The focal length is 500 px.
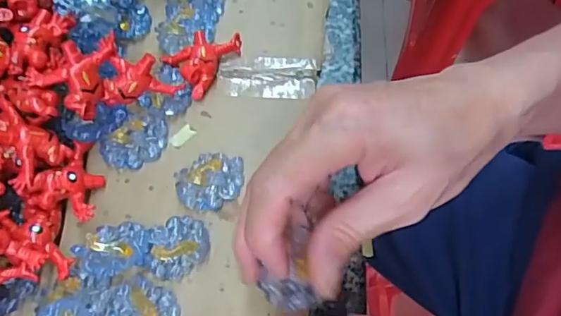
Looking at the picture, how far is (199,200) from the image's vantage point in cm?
27.6

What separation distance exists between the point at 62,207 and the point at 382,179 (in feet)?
0.578

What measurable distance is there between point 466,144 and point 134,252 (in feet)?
0.545

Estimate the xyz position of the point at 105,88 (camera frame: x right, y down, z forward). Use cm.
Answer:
(-9.8, -3.9, 28.1)

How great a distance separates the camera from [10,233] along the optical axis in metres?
0.253

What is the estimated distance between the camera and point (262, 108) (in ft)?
0.990

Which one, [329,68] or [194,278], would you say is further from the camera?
[329,68]

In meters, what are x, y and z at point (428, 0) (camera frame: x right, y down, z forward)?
(0.336, -0.356, 1.137)

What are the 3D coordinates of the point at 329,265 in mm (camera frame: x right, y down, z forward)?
(20, 43, 200)

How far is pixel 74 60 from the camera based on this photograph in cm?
26.6

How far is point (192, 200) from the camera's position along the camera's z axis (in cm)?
27.6

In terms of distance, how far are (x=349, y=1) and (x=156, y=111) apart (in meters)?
0.149

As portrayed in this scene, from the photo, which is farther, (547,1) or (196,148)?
(547,1)

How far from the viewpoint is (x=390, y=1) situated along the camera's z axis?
1.201m

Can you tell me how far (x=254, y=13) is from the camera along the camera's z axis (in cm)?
33.2

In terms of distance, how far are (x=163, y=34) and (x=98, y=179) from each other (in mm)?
99

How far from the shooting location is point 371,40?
4.086 ft

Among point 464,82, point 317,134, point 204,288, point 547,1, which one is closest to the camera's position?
point 317,134

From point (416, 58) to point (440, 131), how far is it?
80.2 cm

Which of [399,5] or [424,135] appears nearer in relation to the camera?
[424,135]

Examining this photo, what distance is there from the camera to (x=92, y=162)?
28.9 cm

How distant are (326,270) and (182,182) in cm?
11.0

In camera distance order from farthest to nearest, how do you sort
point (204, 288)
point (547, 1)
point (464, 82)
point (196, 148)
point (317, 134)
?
point (547, 1), point (196, 148), point (204, 288), point (464, 82), point (317, 134)
